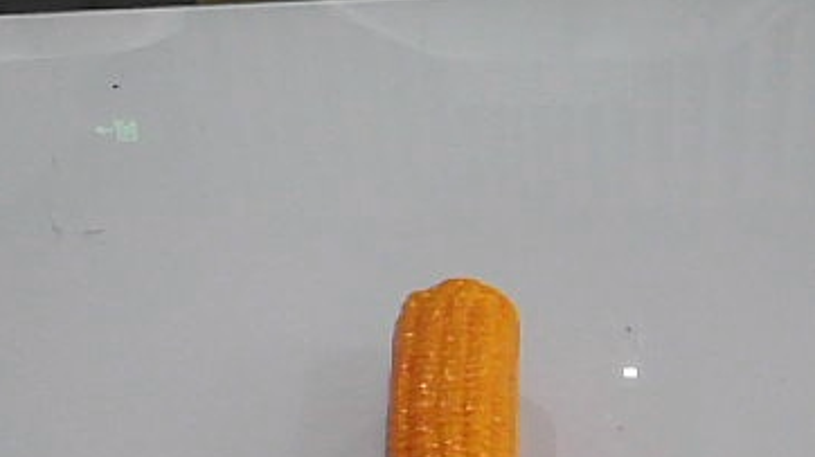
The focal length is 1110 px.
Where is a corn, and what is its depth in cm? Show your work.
Position in the image: (455, 338)
Edge pixels: (390, 421), (516, 424)
Span in the image = sqrt((516 - 390)**2 + (424 - 421)**2) = 126 px
Real span ~ 4.0 cm
Distance = focal length * real span / span in the image = 1110 * 4.0 / 126 = 35.2 cm
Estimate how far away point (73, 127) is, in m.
0.710
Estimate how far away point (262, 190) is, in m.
0.607
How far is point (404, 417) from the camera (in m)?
0.352
